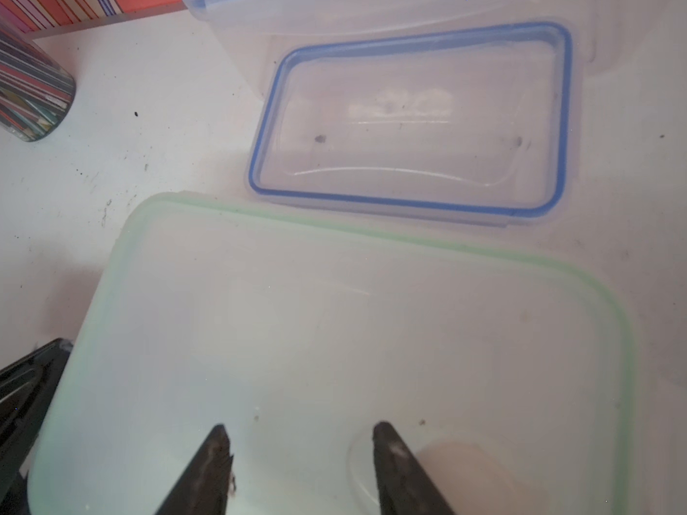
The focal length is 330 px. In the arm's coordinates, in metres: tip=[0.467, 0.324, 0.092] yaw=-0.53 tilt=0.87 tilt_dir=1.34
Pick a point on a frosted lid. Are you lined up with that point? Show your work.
Frosted lid: pixel (420, 127)
Where the gripper would land if it went straight down: (352, 420)
Gap right in the picture ≈ 0.049 m
Gap up in the picture ≈ 0.154 m
Picture right, in the arm's axes = (cos(yaw), sin(yaw)) = (cos(-0.53), sin(-0.53)) = (0.863, -0.506)
Picture up, in the arm's axes = (-sin(yaw), cos(yaw)) = (0.506, 0.863)
Move = gap right * picture right + gap up * picture up = 0.049 * (0.863, -0.506) + 0.154 * (0.506, 0.863) = (0.120, 0.108) m
Target = tip + move = (0.467, 0.324) + (0.120, 0.108) = (0.587, 0.432) m
Length of the move = sqrt(0.120^2 + 0.108^2) = 0.161 m
Lined up (within 0.02 m)? 0.161 >= 0.02, so no
